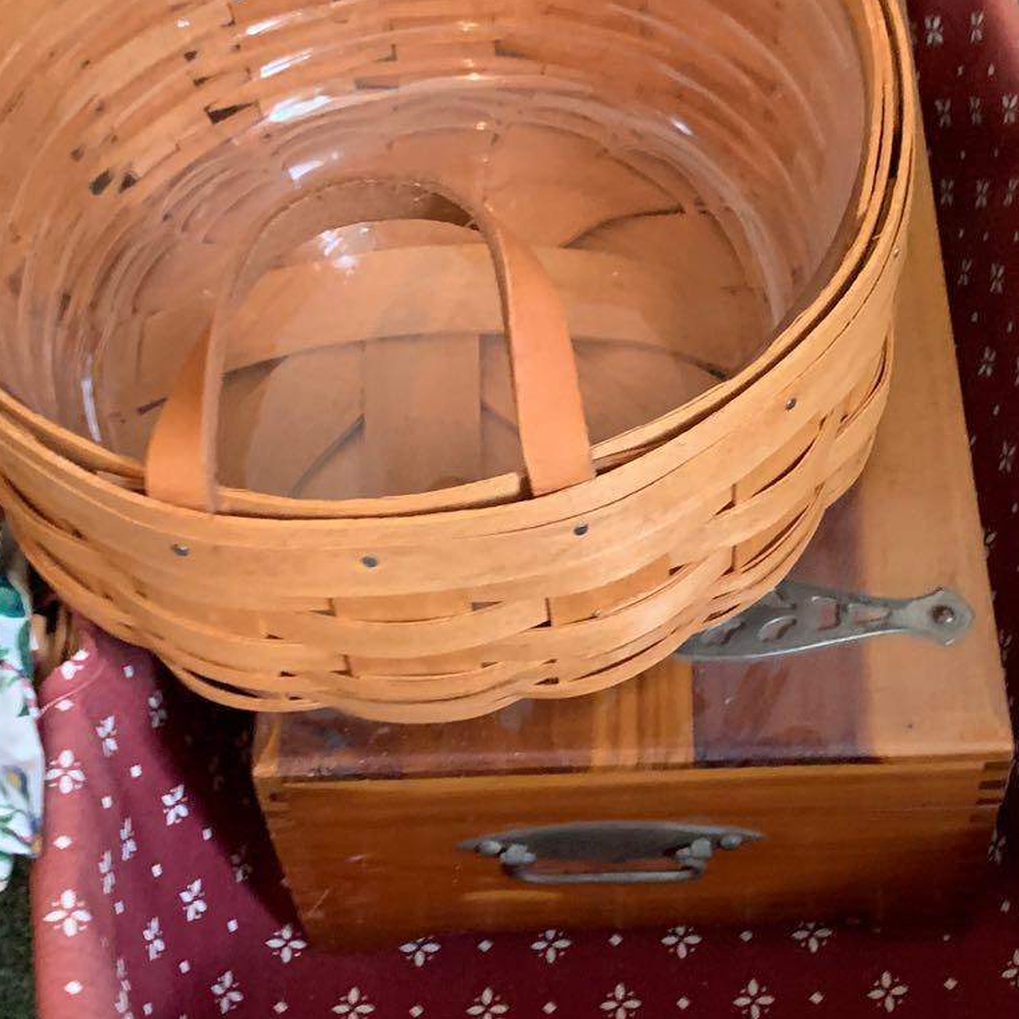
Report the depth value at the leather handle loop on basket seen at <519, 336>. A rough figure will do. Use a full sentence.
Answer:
By my estimate, the leather handle loop on basket seen at <519, 336> is 494 millimeters from the camera.
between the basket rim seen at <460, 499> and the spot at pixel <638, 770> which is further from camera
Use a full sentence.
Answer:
Of the basket rim seen at <460, 499> and the spot at pixel <638, 770>, the one sitting further away is the spot at pixel <638, 770>.
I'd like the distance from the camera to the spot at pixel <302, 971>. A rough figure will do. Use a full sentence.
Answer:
The range from the camera to the spot at pixel <302, 971> is 692 millimeters.
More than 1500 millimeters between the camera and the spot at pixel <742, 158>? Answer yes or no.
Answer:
No.
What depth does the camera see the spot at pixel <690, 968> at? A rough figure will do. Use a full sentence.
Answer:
Relative to the camera, the spot at pixel <690, 968> sits at a depth of 690 millimeters.
